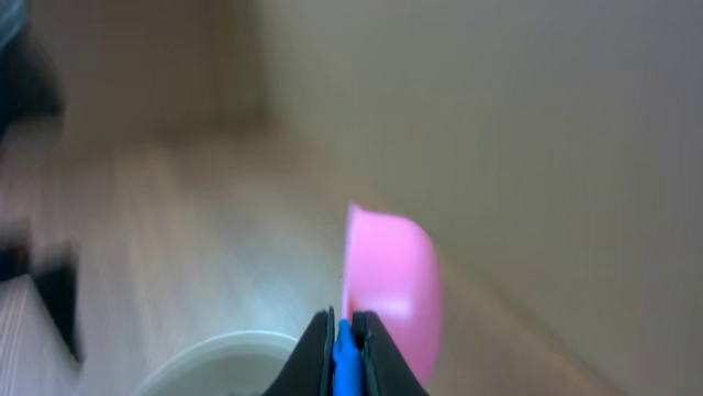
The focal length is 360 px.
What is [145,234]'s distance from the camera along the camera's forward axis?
0.537 meters

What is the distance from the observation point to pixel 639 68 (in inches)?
9.85

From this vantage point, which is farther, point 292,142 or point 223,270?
point 292,142

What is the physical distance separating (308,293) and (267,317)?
56mm

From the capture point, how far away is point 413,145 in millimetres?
491

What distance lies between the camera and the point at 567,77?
0.294m

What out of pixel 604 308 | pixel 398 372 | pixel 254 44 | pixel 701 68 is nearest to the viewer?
pixel 398 372

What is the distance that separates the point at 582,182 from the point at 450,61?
183 millimetres

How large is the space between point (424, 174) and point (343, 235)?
0.147 metres

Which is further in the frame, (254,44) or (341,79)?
(254,44)

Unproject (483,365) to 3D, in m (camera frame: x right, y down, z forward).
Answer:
(0.140, 0.173, 0.363)

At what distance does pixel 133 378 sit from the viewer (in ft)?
1.182

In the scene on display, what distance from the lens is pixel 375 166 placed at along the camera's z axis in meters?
0.588

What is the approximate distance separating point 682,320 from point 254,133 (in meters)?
0.748

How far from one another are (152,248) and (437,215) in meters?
0.411

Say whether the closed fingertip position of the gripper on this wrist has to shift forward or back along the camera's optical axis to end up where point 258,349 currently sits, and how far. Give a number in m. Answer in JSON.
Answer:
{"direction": "forward", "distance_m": 0.190}

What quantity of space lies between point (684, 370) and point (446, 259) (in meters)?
0.247

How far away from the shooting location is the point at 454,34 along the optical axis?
37.5 centimetres

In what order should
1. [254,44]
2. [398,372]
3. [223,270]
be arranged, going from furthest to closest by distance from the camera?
1. [254,44]
2. [223,270]
3. [398,372]

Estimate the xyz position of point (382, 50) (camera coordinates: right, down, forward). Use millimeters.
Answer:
(47, -198, 479)

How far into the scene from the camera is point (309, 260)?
489mm

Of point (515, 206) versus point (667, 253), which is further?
point (515, 206)

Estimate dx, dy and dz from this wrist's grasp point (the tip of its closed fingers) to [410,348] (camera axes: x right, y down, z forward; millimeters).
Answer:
(21, 14, 21)

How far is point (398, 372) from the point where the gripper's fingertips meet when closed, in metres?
0.034

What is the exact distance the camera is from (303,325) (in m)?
0.407

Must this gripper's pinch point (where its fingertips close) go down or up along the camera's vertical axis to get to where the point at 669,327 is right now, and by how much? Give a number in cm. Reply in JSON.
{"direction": "down", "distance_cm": 7.2}

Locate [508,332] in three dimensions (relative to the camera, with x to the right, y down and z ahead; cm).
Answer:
(17.8, 15.1, 39.4)
